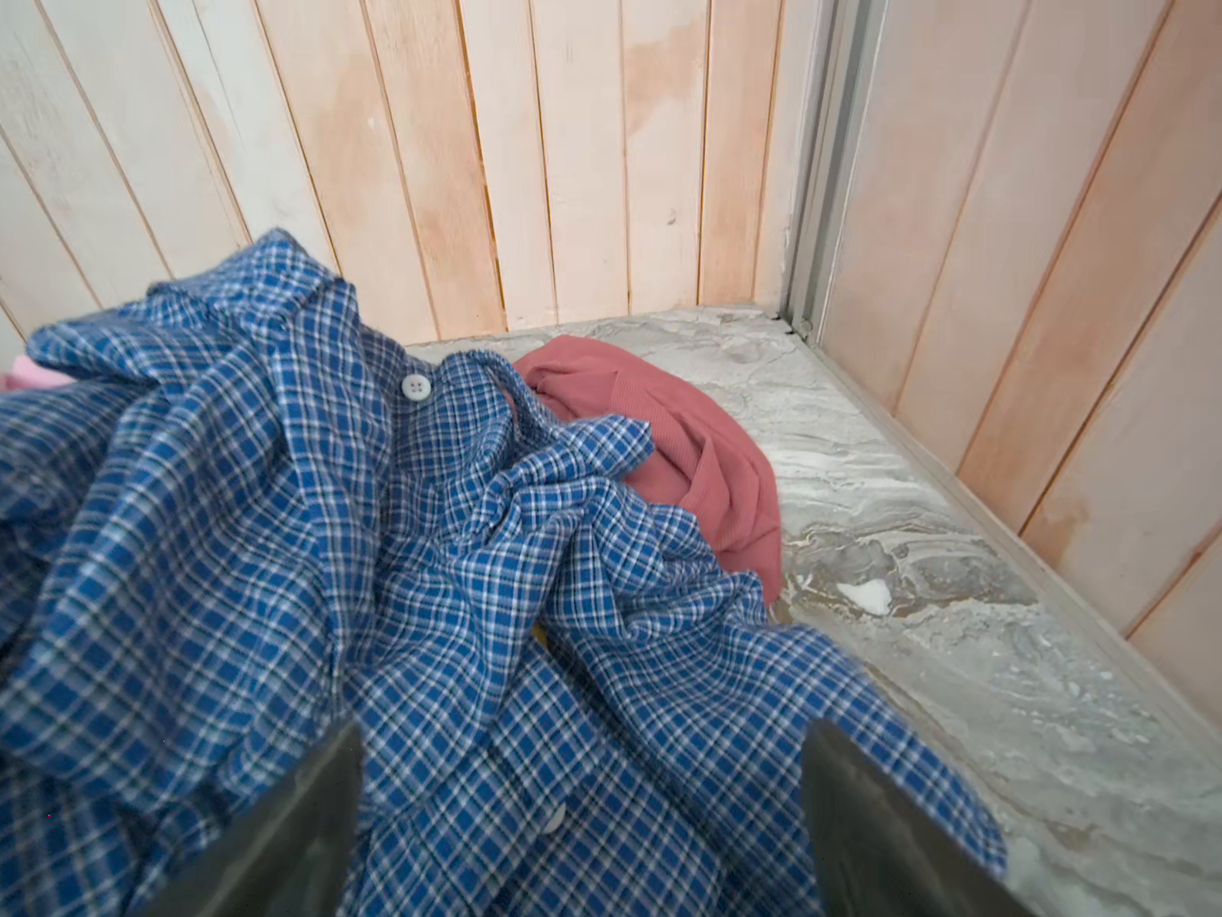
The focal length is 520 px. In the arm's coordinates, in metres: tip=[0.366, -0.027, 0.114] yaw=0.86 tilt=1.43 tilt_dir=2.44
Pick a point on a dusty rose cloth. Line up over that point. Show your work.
Dusty rose cloth: pixel (705, 471)
Where the gripper would land: (602, 894)
Gap right in the picture ≈ 0.054 m
Gap up in the picture ≈ 0.146 m
Picture right, in the arm's axes = (cos(yaw), sin(yaw)) = (cos(0.86), sin(0.86)) = (0.652, 0.758)
Picture up, in the arm's axes = (-sin(yaw), cos(yaw)) = (-0.758, 0.652)
Move = gap right × picture right + gap up × picture up = 0.054 × (0.652, 0.758) + 0.146 × (-0.758, 0.652) = (-0.075, 0.136) m
New position = tip + move = (0.366, -0.027) + (-0.075, 0.136) = (0.291, 0.109) m
Length of the move = √((-0.075)² + 0.136²) = 0.155 m
Lined up already (within 0.02 m)? 0.155 ≥ 0.02, so no
